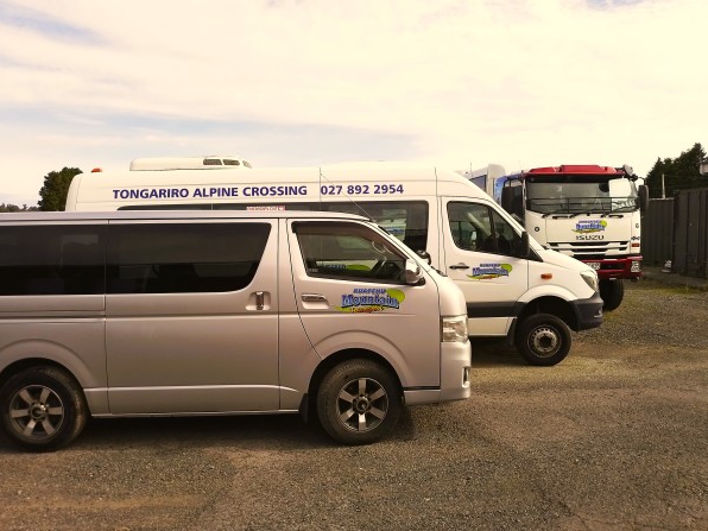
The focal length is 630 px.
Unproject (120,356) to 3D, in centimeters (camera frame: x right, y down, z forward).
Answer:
(-183, 72, 494)

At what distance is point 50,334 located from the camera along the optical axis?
492cm

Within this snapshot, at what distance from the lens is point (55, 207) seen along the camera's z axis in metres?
36.1

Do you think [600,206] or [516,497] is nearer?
[516,497]

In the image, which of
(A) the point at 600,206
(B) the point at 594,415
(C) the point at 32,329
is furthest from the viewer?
(A) the point at 600,206

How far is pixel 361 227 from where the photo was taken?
5328 millimetres

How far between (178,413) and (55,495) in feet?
3.51

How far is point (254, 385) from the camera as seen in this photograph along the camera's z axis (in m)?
5.00

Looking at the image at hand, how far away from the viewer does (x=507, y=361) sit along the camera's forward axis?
849cm

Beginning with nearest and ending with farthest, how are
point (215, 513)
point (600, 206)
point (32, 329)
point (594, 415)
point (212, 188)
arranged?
point (215, 513), point (32, 329), point (594, 415), point (212, 188), point (600, 206)

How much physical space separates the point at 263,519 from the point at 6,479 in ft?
6.70

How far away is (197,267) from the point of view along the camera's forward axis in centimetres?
499

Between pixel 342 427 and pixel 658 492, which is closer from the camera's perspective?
pixel 658 492

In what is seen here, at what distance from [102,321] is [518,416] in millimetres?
3765

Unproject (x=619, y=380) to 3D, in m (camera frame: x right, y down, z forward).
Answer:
(3.03, 1.31, 7.18)

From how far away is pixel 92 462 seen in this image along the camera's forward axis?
15.8ft

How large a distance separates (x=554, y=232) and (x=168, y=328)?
8185mm

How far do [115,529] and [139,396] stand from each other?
4.46 ft

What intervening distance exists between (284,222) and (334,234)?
1.43 ft

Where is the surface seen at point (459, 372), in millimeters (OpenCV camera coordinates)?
(859, 873, 5140)

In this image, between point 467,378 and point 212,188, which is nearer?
point 467,378

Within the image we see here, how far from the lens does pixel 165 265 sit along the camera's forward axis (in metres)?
5.00

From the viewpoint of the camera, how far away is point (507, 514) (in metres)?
3.87
